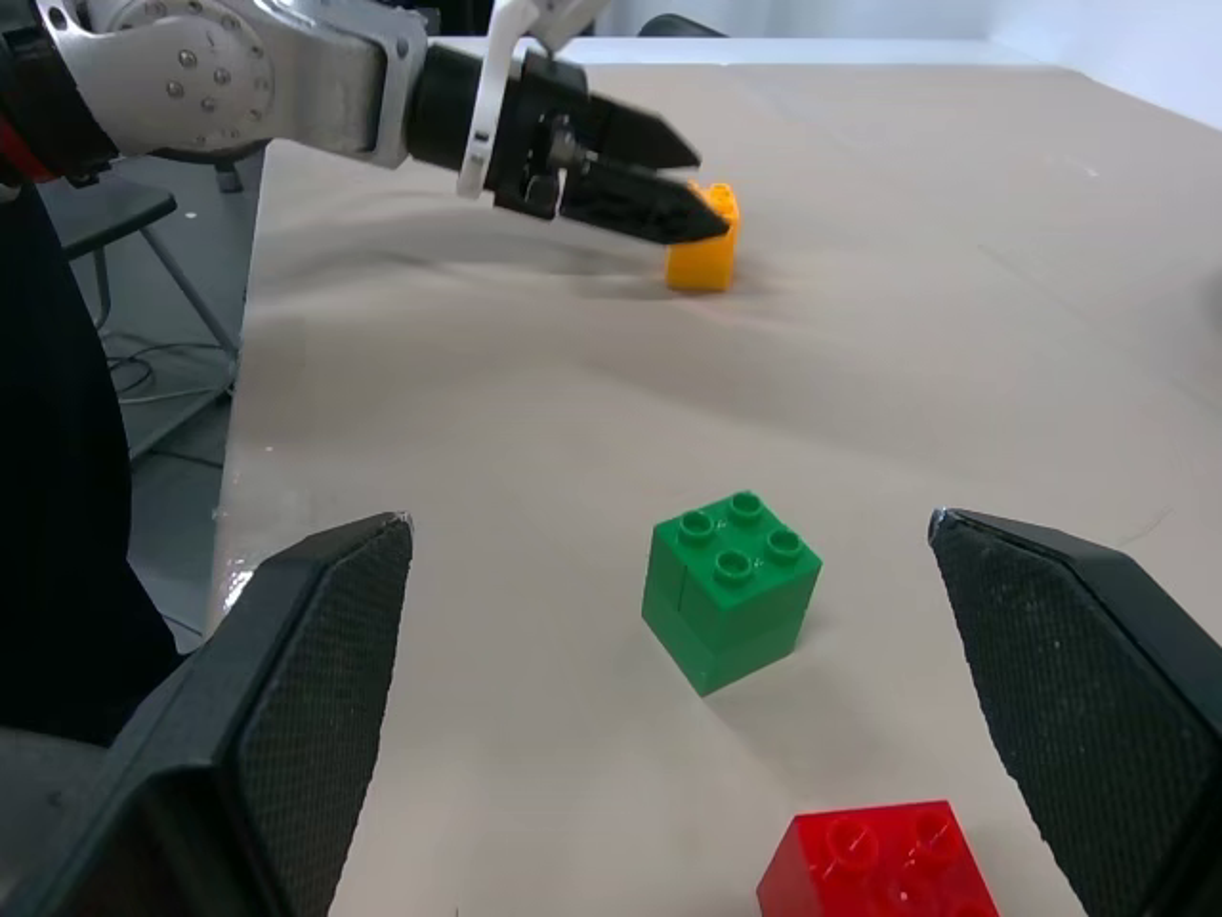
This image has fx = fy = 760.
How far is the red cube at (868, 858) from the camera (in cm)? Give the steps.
Actual span ≈ 3.6 cm
Edges: (772, 858), (974, 858)
Apparent span = 974 − 772 = 202 px
Depth = focal length × actual span ÷ apparent span = 760 × 3.6 ÷ 202 = 13.5 cm
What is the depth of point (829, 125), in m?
0.560
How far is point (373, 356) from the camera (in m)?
0.303
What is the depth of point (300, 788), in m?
0.066
